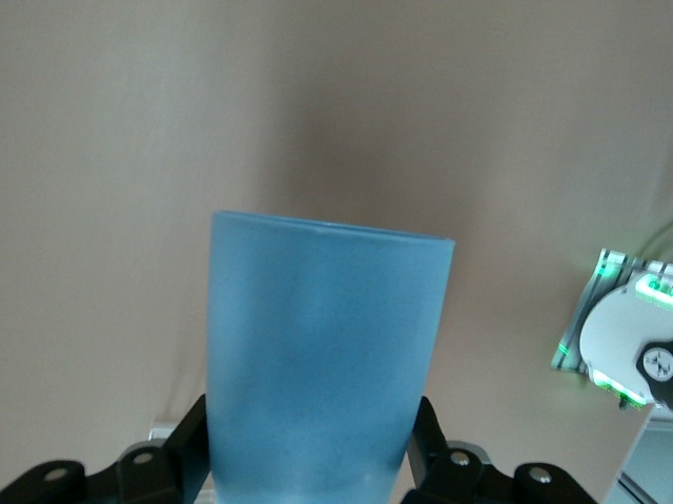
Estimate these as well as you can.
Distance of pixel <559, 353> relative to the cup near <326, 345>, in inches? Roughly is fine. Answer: About 24 in.
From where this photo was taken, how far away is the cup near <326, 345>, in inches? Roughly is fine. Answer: About 4 in.
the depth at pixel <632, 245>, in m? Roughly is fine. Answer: About 0.57 m.
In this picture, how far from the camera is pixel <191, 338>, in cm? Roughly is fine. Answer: Looks like 46 cm.
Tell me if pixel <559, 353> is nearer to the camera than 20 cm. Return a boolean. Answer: false
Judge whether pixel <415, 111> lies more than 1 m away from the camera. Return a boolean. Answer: false
